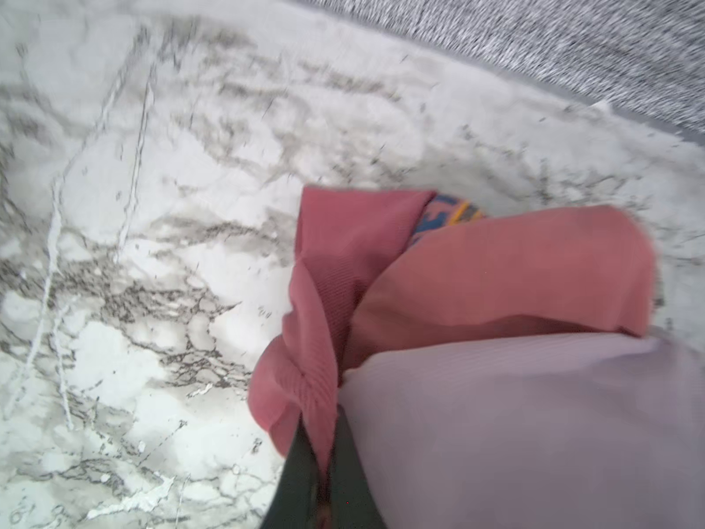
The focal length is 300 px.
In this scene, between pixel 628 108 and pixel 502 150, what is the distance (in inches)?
6.25

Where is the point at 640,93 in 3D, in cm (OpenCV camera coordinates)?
(28.3, -15.9, 31.5)

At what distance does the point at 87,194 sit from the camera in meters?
0.205

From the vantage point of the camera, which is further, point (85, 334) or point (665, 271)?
point (665, 271)

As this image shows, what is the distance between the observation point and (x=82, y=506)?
16.1cm

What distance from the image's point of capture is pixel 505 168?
266 mm

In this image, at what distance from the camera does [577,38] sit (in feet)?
0.948

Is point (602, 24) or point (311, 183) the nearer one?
point (311, 183)

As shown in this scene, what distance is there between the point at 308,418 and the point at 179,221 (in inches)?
7.39

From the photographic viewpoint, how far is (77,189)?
0.205 meters

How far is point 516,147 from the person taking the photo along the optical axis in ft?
0.896

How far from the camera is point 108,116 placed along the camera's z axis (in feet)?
0.732

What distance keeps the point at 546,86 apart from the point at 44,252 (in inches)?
17.60

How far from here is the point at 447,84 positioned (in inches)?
11.08

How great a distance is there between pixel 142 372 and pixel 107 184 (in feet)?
0.445

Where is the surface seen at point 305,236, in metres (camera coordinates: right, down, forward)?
(-0.034, -0.018, 0.203)

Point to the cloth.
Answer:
[328,256]
